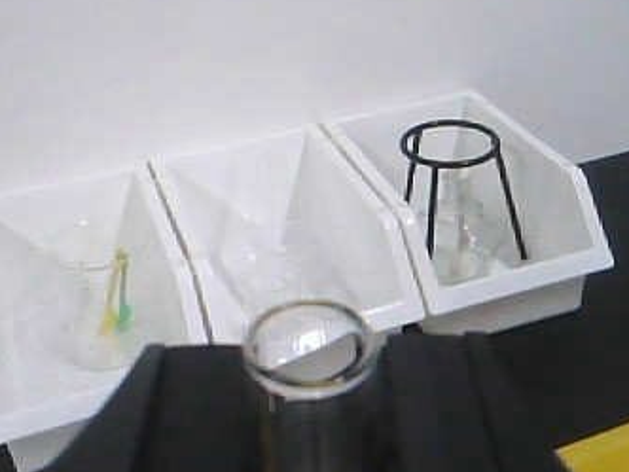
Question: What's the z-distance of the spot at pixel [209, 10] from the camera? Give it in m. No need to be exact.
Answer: 0.75 meters

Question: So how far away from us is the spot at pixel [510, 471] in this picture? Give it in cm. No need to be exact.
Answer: 9 centimeters

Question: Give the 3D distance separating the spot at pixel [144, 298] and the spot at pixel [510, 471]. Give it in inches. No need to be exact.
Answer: 26 inches

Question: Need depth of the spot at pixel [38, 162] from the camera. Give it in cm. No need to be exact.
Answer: 77 centimeters

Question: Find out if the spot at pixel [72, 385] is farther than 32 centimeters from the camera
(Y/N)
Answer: Y

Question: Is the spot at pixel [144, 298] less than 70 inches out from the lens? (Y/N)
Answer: Y

